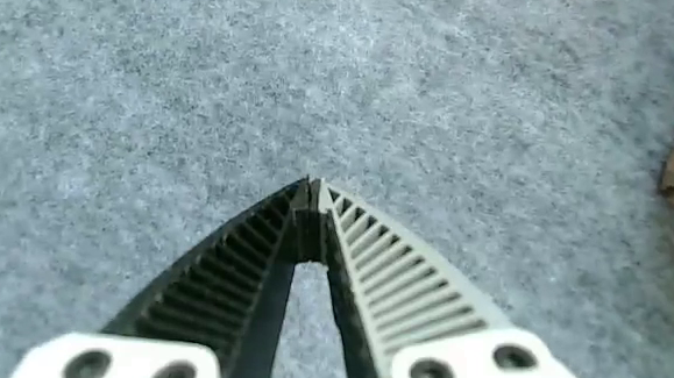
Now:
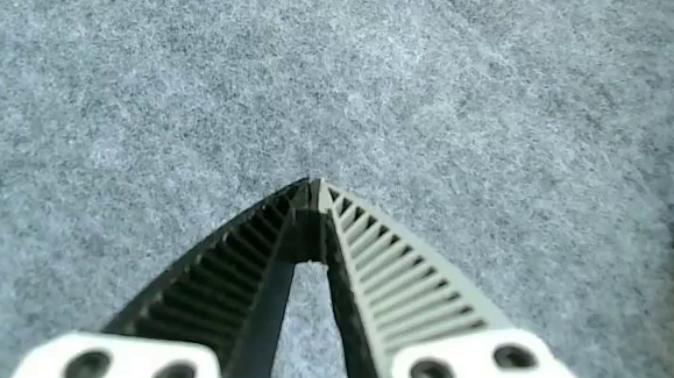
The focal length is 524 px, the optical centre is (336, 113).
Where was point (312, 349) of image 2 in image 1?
[301, 347]
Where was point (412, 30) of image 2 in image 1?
[363, 16]
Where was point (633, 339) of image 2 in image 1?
[628, 292]
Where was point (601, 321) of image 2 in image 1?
[592, 279]
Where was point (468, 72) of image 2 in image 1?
[424, 49]
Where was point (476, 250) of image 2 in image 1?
[455, 226]
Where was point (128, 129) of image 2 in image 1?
[92, 156]
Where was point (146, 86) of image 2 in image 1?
[104, 111]
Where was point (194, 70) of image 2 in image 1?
[150, 88]
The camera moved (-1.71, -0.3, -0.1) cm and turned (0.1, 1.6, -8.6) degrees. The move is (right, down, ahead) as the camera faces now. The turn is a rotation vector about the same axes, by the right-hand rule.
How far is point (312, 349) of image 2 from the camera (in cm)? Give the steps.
Same point in image 1: (301, 347)
Lens distortion: small
Corrected for the turn = (301, 347) rotated by (-0.1, -1.6, 8.6) degrees = (251, 340)
Shift in x = 251 - 312 = -61 px
Pixels from centre = 251 - 336 = -85 px
Depth = (focal length × move right - pixels from centre × move ahead) / shift = (524 × (-1.71) - (-85) × (-0.1)) / (-61) = (-896.04 - 8.5) / (-61) = -904.54 / (-61) = 14.8 cm
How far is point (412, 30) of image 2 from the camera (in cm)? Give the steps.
Same point in image 1: (363, 16)
Lens distortion: small
Corrected for the turn = (363, 16) rotated by (-0.1, -1.6, 8.6) degrees = (362, 21)
Shift in x = 362 - 412 = -50 px
Pixels from centre = 362 - 336 = 26 px
Depth = (focal length × move right - pixels from centre × move ahead) / shift = (524 × (-1.71) - 26 × (-0.1)) / (-50) = (-896.04 - (-2.6)) / (-50) = -893.44 / (-50) = 17.9 cm
